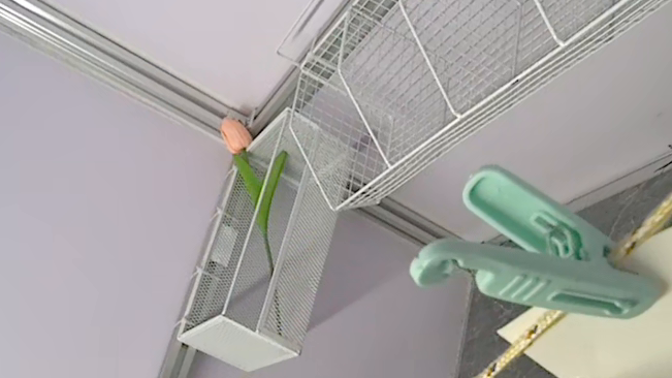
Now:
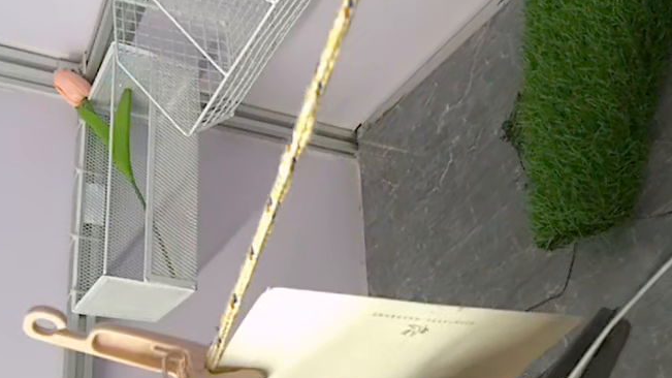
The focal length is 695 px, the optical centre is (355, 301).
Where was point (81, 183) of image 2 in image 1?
[217, 223]
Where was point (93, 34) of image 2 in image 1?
[270, 95]
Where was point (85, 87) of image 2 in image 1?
[247, 139]
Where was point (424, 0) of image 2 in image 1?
[585, 148]
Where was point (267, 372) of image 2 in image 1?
out of view
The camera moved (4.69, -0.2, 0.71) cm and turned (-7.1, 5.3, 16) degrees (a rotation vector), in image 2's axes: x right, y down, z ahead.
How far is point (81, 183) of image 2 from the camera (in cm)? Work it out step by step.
Match in image 1: (217, 223)
Lens distortion: small, but non-square pixels can throw off triangulation
Depth by eye ≈ 85.7 cm
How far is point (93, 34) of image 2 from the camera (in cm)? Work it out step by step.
Match in image 1: (270, 95)
Lens distortion: small, but non-square pixels can throw off triangulation
Depth by eye ≈ 82.7 cm
